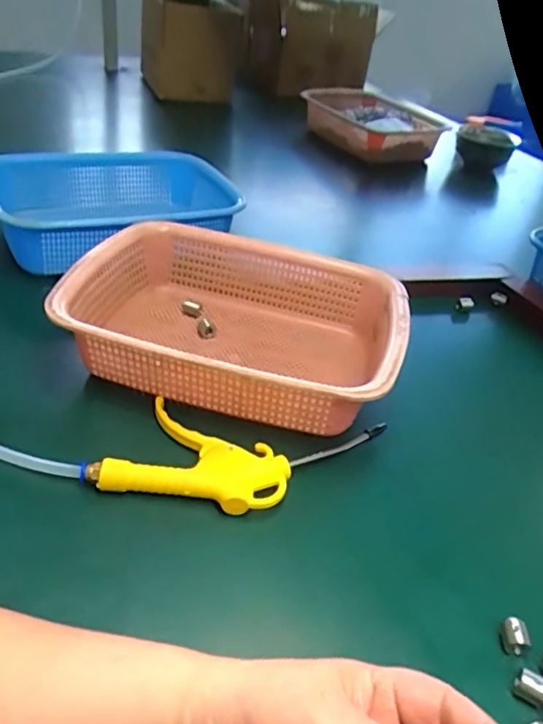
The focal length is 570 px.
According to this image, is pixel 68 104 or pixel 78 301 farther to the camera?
pixel 68 104

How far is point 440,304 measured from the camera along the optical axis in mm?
685

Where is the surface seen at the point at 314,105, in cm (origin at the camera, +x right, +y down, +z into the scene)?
(8.3, -49.0, 109.0)

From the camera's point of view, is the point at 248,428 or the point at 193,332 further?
the point at 193,332

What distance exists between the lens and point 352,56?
122.0 centimetres

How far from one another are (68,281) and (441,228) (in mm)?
929

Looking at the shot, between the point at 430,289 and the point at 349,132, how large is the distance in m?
0.478

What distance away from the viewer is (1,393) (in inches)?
30.24

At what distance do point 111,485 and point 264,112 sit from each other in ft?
2.917

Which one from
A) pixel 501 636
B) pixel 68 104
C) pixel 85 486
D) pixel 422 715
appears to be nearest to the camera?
pixel 422 715

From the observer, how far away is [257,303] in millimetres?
614

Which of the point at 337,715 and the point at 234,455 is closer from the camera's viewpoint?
the point at 337,715

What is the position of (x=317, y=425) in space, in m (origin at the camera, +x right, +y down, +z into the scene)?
(0.037, 0.051, 0.458)

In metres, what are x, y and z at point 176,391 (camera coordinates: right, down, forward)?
(-0.078, 0.025, 0.474)

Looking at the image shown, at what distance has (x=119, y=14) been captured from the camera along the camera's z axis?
988mm

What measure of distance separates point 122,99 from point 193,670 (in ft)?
4.338

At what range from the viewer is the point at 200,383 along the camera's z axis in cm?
45.6

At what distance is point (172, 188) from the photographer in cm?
88.5

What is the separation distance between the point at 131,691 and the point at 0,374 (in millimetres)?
592

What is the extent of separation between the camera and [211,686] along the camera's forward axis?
0.253 m

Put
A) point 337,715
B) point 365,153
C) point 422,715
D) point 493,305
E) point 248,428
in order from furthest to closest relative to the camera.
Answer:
point 365,153 > point 493,305 > point 248,428 > point 422,715 > point 337,715

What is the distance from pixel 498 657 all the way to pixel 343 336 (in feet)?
1.032

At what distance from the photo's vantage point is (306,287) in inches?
23.54
